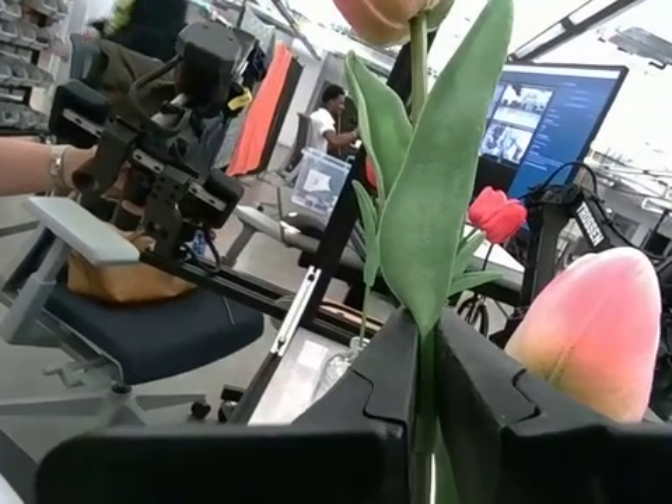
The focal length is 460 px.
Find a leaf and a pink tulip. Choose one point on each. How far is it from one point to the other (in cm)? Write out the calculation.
Leaf: at (422, 219), depth ~ 10.2 cm
Pink tulip: at (584, 342), depth ~ 9.8 cm
Gap across the image ~ 4.4 cm
Depth gap = 10.2 - 9.8 = 0.4 cm
Straight-line distance = sqrt(gap across the image**2 + depth gap**2) = sqrt(4.4**2 + 0.4**2) = 4.4 cm
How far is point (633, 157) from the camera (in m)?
4.158
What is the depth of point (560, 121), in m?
1.048
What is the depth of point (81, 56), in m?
1.027
